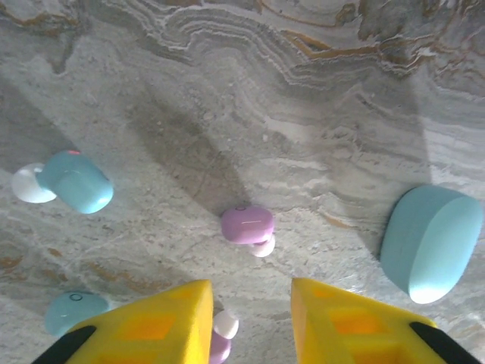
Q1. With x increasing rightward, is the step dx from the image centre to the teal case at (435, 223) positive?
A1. yes

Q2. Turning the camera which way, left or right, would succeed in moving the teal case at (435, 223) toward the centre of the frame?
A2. right

